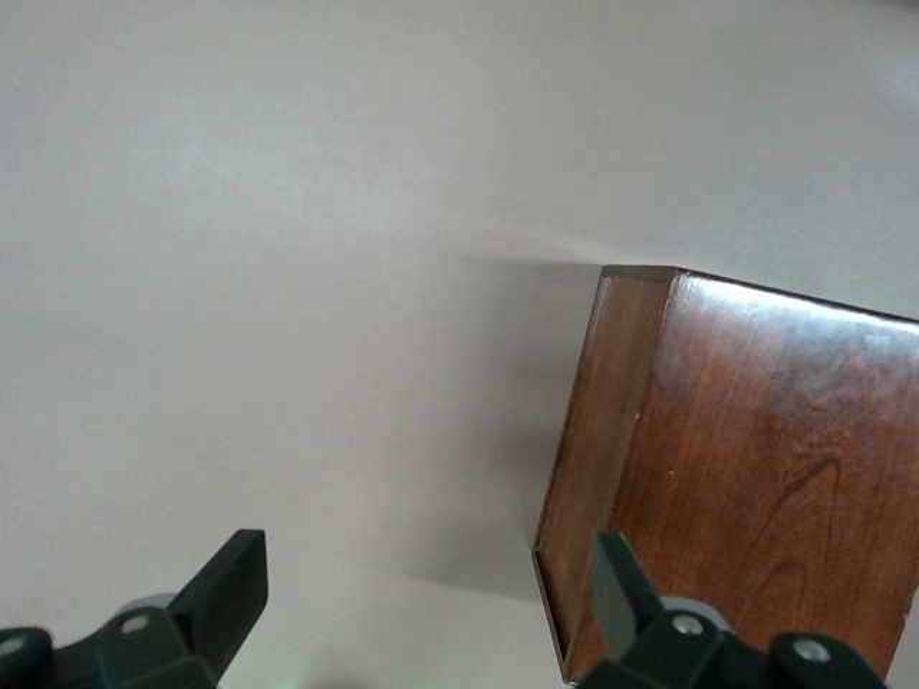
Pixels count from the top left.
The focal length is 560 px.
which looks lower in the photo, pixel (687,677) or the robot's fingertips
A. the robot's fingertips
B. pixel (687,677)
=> B
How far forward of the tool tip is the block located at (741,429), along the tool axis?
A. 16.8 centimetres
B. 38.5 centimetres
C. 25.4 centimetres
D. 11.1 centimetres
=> C
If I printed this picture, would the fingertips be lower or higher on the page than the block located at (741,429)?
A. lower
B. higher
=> A
